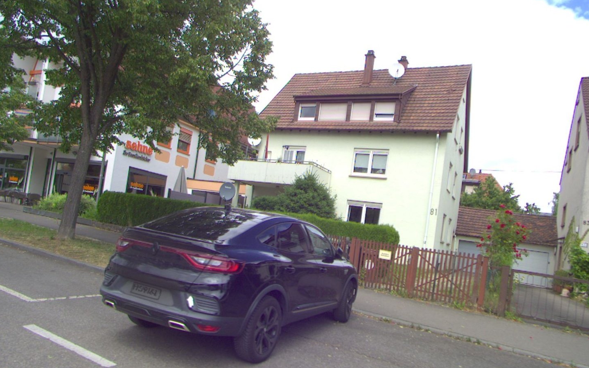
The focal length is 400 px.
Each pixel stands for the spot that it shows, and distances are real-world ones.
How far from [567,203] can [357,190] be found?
40.3ft

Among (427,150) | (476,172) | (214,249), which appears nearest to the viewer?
(214,249)

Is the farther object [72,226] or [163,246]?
[72,226]

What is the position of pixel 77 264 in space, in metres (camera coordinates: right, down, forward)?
(-4.40, 1.58, 8.20)

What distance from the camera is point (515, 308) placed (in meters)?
9.76

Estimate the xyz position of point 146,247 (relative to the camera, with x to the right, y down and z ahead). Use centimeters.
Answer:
(-145, 60, 396)

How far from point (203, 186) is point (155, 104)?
59.2 feet

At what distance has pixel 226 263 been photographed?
3.73 metres

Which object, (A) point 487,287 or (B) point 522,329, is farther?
(A) point 487,287

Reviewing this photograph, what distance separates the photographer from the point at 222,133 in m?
13.6

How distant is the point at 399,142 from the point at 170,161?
14.8 m

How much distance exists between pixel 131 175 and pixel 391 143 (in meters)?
16.7

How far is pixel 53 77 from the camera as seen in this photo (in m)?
12.6

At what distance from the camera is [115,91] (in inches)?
436

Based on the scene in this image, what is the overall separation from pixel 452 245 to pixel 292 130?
1248 centimetres

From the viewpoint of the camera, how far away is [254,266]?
396 cm

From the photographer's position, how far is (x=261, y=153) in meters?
25.1

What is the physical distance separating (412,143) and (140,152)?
15.7m

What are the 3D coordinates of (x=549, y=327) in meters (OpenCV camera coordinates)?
(5.11, 2.75, 7.74)

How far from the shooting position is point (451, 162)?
22.0 m

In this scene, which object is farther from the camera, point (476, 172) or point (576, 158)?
point (476, 172)

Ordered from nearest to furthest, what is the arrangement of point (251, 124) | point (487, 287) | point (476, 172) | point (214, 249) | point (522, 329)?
1. point (214, 249)
2. point (522, 329)
3. point (487, 287)
4. point (251, 124)
5. point (476, 172)

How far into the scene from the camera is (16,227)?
13241 millimetres
